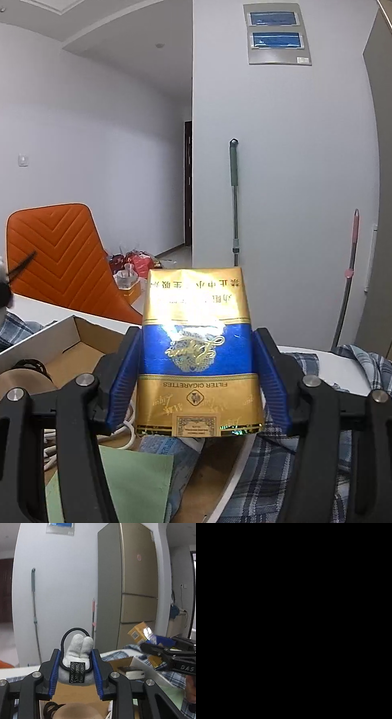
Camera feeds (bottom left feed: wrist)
* **range to the small white plush toy at 79,646:** 11 cm
* **point-to-point distance the small white plush toy at 79,646–the spot at 50,598:** 115 cm
* **the spot at 113,554 camera depth:** 100 cm
* **point-to-point distance the spot at 67,658–the spot at 0,557:** 425 cm
* **closer one (the spot at 67,658, the spot at 132,620):** the spot at 67,658
